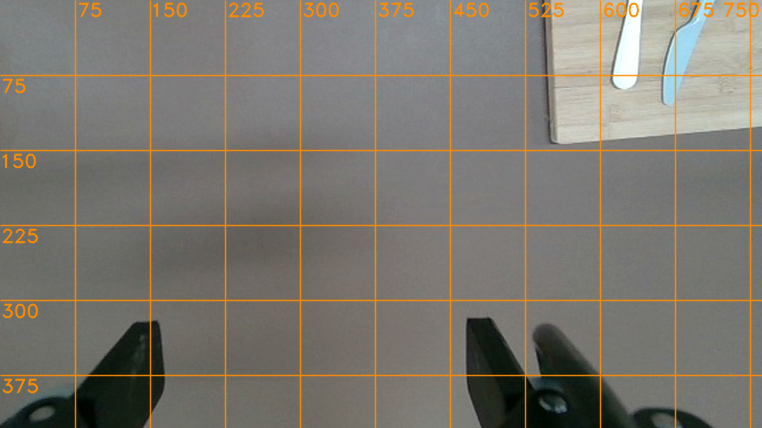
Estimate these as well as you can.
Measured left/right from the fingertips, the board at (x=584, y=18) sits 23.7 cm right.
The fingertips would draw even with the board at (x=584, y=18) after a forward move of 33.8 cm.
